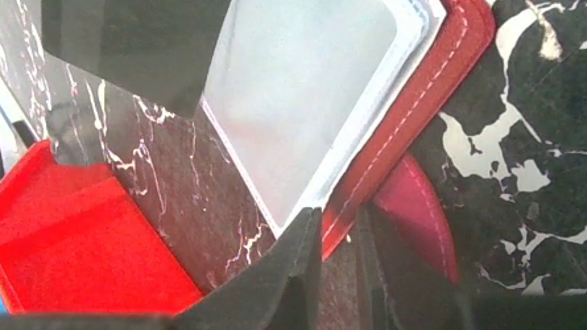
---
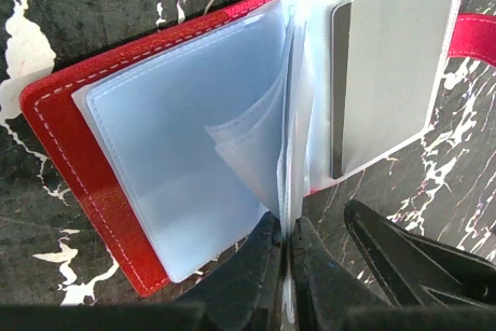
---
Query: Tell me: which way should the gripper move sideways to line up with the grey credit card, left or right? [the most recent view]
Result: right
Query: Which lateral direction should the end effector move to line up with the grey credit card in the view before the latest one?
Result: left
